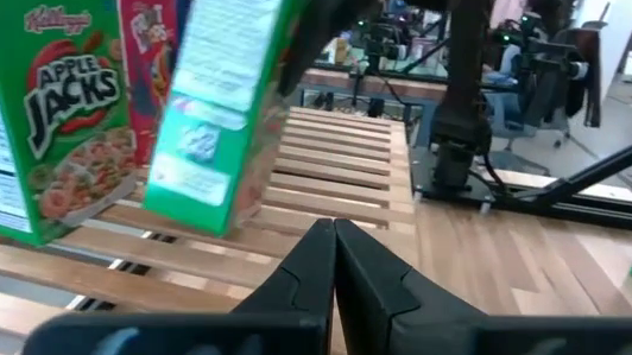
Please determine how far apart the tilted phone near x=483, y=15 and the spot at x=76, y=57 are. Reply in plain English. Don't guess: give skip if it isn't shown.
skip
